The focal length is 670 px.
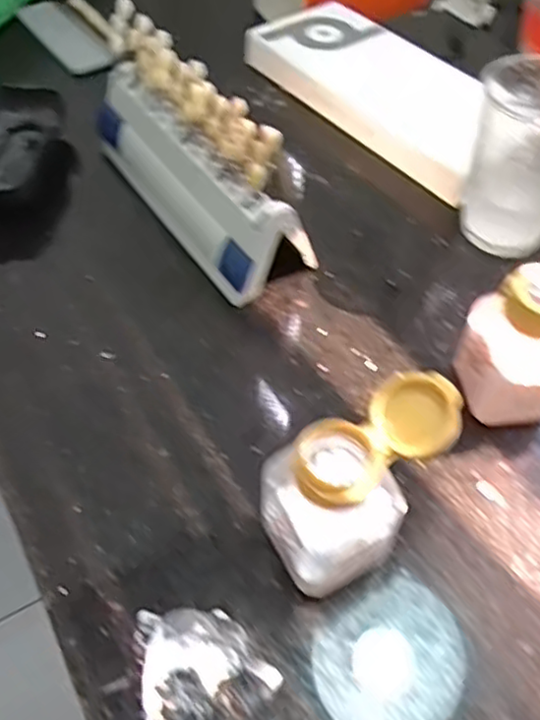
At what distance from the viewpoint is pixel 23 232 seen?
42.8 cm

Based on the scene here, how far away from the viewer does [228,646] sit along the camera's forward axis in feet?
0.849

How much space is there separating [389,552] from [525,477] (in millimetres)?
76

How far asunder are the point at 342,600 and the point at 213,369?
12.7 centimetres

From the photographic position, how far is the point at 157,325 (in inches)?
13.82

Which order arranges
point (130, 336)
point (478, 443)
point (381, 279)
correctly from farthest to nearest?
point (381, 279), point (130, 336), point (478, 443)

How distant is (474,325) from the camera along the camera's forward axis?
0.999 feet

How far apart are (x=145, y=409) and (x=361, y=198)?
189 millimetres

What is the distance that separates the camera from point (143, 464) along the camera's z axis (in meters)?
0.305

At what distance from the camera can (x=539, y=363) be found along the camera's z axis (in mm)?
286

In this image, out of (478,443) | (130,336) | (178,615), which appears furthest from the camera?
(130,336)

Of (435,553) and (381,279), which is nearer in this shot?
(435,553)

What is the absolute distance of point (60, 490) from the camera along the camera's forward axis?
0.301m

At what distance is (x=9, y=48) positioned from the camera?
0.698 meters

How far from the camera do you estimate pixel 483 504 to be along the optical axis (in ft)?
0.961

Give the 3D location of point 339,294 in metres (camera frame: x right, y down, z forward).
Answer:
(0.039, -0.036, 0.369)

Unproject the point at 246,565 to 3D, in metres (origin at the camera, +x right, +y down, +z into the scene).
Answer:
(-0.009, 0.082, 0.277)

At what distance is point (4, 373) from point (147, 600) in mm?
139

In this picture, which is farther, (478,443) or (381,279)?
(381,279)

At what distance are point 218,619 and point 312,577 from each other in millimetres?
40

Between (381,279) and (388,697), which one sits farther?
(381,279)

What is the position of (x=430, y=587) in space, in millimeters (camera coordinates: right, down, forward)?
(64, 90, 271)

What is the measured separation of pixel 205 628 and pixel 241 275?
6.73 inches
